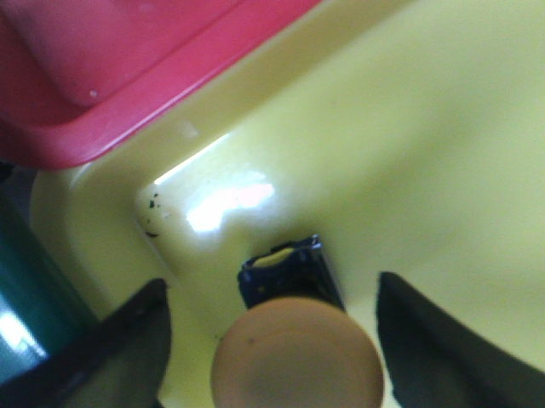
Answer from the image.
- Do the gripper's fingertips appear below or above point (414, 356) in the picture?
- Above.
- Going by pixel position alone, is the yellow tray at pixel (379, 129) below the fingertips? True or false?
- False.
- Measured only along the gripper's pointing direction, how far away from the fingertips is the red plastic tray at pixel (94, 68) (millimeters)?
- ~76 mm.
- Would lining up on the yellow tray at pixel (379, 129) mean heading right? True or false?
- True.
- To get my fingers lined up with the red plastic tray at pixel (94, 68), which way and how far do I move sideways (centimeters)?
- 7.3 cm left.
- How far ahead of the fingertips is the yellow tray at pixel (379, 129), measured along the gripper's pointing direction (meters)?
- ~0.064 m.
